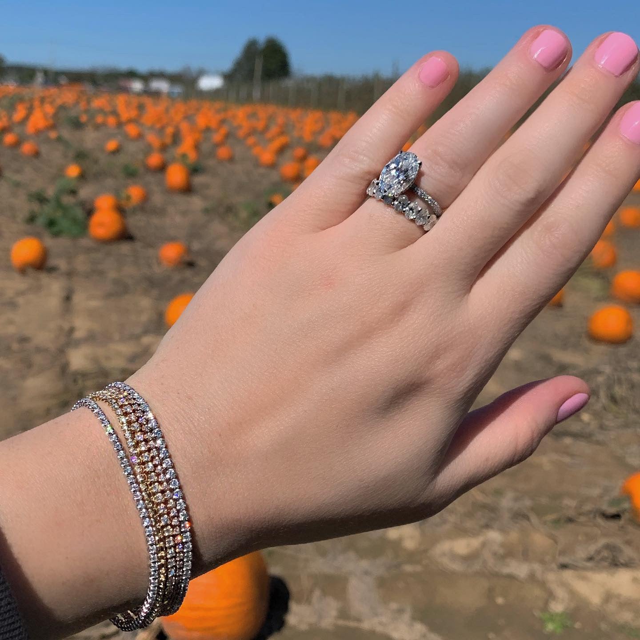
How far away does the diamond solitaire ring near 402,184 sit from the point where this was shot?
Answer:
0.229 m.
